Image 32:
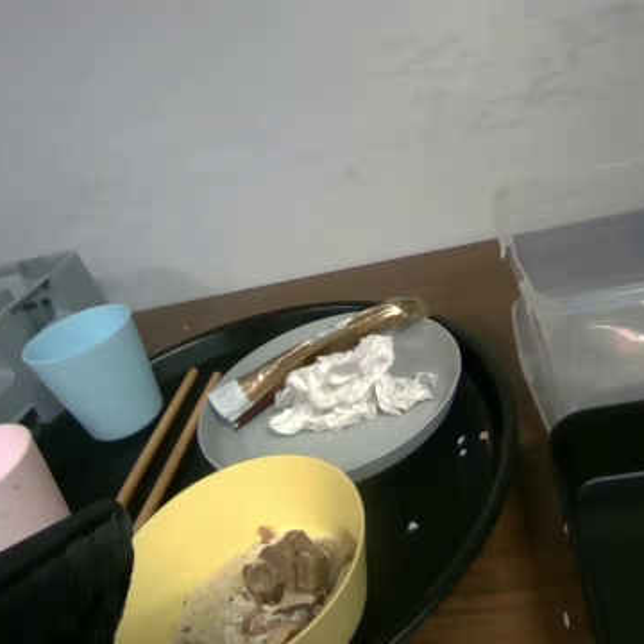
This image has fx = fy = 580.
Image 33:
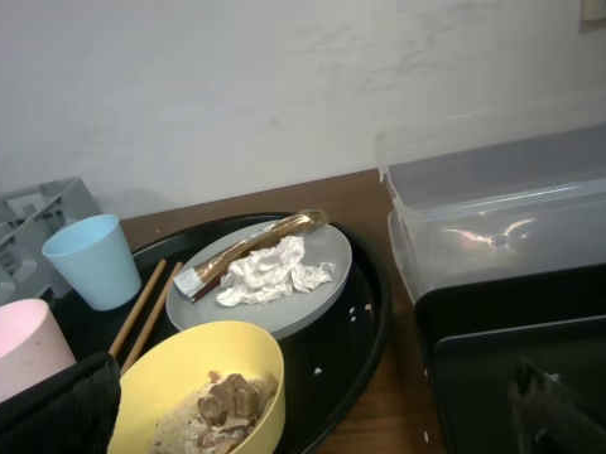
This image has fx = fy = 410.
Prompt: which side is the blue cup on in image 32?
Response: left

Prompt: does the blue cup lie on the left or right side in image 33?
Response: left

